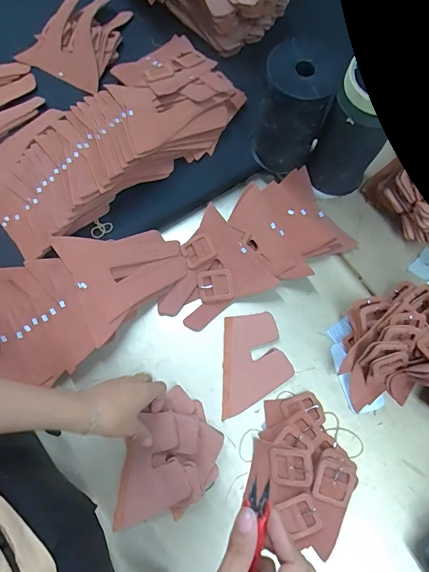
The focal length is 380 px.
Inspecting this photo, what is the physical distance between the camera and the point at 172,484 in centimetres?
48.9

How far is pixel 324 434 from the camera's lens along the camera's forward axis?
51.7 cm

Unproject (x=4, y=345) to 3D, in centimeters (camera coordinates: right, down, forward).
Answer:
(-29.8, 8.4, 54.5)

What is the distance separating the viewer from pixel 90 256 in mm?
570

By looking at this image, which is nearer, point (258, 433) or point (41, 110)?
point (258, 433)

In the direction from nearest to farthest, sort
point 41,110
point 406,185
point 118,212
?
1. point 406,185
2. point 118,212
3. point 41,110

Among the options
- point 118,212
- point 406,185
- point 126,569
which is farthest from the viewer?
point 118,212

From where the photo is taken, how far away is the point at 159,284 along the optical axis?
58.6 cm

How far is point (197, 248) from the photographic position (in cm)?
60.8

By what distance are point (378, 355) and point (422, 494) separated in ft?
0.641

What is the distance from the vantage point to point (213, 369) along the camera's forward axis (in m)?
0.567

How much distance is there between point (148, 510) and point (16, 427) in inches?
8.70

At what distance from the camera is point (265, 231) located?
598 mm

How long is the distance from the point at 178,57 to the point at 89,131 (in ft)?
0.724

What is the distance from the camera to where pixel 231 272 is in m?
0.584

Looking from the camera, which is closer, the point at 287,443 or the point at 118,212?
the point at 287,443

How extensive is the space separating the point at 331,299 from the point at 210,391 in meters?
0.233

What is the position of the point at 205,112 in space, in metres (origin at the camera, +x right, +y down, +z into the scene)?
(-0.014, -0.278, 0.614)

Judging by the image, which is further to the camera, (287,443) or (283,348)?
(283,348)

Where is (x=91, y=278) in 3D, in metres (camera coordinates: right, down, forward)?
(-0.179, -0.010, 0.562)

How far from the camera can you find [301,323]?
1.924 ft

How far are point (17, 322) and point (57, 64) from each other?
0.473 m

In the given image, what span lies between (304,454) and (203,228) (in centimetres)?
35.6
